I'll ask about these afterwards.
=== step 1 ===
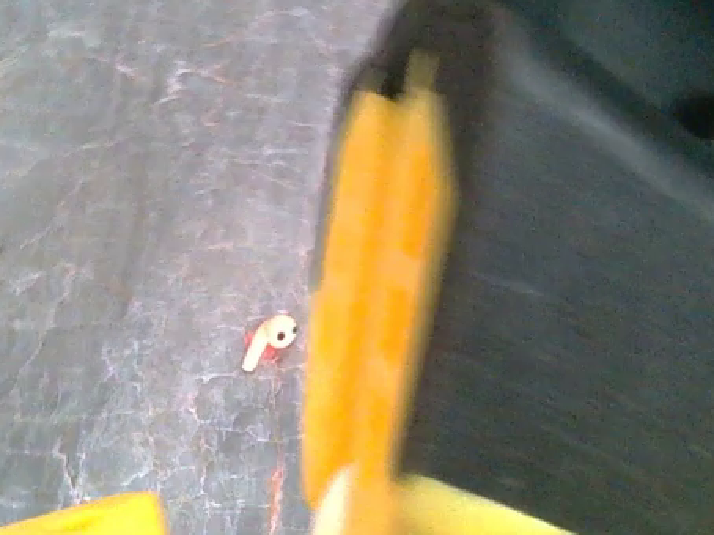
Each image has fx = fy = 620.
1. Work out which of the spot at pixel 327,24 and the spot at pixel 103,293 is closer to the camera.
the spot at pixel 103,293
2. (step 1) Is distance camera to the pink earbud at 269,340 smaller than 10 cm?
no
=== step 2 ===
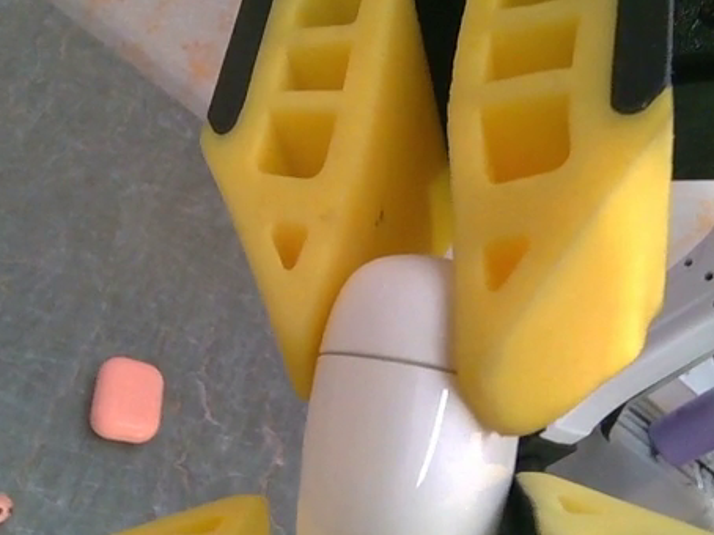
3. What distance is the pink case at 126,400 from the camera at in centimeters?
41.6 cm
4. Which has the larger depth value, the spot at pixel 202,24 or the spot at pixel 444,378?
the spot at pixel 202,24
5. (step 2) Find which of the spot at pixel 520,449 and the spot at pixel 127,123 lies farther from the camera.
the spot at pixel 127,123
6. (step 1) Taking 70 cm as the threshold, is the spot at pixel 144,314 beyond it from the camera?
no
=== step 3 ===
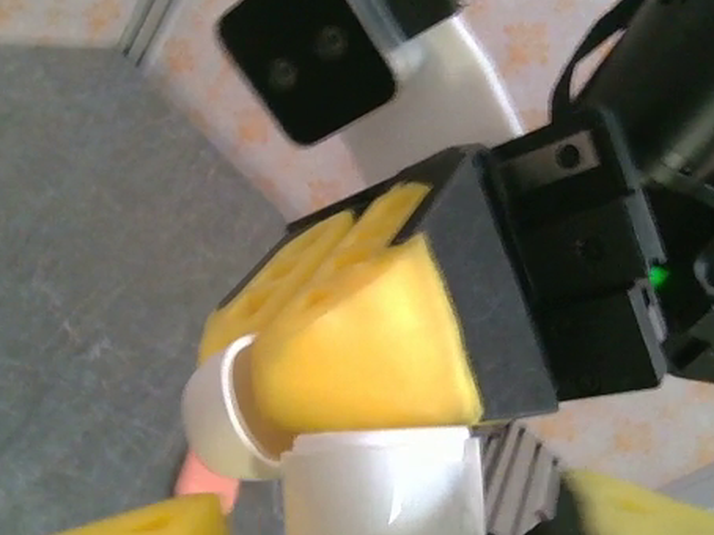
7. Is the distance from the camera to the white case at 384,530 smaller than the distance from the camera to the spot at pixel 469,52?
yes
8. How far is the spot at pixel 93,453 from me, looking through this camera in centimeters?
43.3 cm
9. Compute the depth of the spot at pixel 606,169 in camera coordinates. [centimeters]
14.5 cm
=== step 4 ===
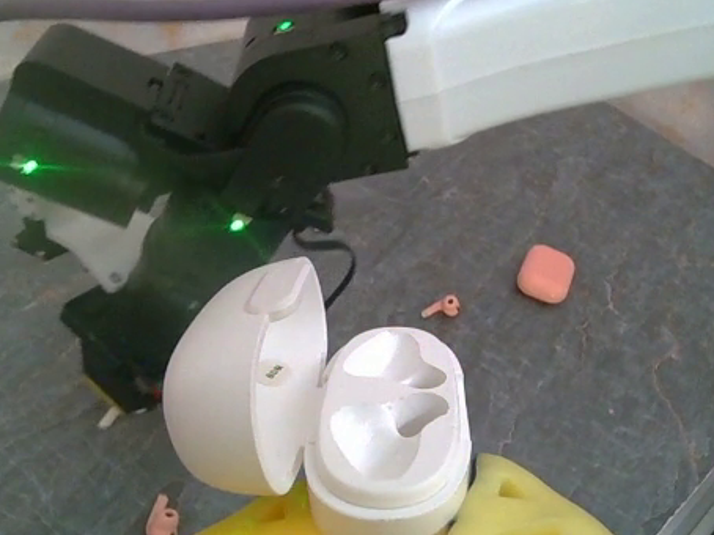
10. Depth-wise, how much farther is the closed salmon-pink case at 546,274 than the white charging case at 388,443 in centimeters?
45.4 cm
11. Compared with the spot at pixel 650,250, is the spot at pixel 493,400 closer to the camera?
yes
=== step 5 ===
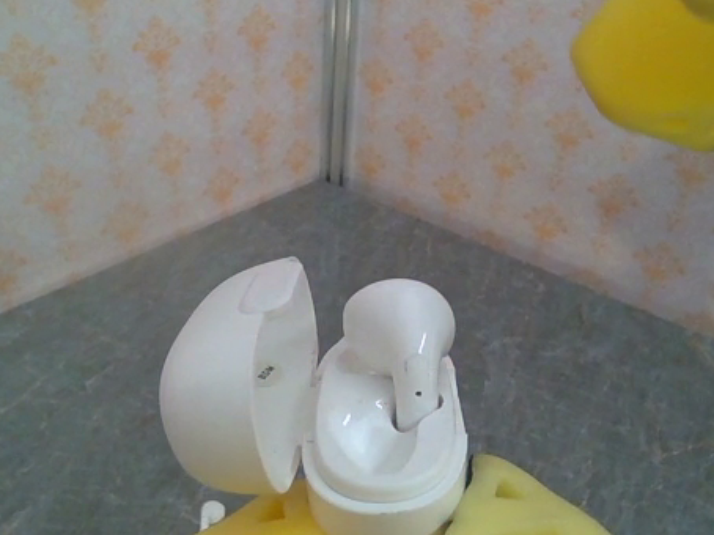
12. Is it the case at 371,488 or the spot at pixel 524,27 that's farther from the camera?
the spot at pixel 524,27
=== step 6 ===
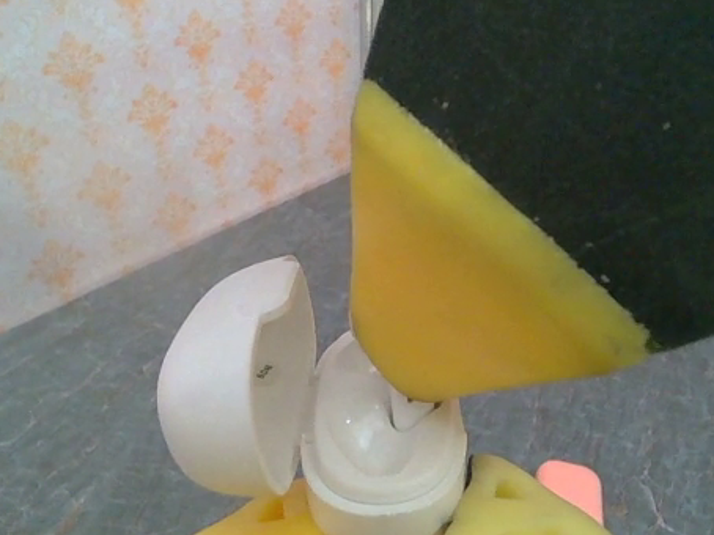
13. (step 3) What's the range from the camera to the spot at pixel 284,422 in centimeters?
10.0 cm
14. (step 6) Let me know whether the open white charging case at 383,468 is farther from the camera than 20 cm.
no
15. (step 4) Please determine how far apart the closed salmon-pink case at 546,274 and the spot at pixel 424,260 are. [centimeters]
10.7 cm
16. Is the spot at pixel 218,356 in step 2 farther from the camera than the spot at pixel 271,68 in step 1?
yes
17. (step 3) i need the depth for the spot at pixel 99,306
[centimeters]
52.4 cm
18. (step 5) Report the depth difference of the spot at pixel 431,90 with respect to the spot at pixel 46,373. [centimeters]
26.8 cm
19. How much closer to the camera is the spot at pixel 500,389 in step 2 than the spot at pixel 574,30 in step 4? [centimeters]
14.9 cm
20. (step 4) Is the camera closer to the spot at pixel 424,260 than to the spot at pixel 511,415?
no
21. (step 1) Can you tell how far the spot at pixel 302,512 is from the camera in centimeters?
27.9 cm
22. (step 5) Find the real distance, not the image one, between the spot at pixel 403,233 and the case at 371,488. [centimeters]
74.3 cm
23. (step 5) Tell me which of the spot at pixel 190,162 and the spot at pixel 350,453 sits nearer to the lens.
the spot at pixel 350,453
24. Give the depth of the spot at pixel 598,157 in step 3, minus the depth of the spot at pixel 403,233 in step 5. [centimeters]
-66.1 cm
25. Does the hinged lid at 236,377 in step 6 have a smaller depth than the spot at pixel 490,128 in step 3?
yes
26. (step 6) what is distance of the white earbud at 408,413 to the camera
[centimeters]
7.5 cm
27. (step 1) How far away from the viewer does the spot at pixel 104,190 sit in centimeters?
32.6 cm
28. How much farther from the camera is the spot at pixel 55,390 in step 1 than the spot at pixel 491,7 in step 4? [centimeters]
7.1 cm
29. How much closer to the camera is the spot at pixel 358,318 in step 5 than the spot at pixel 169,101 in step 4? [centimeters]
16.5 cm
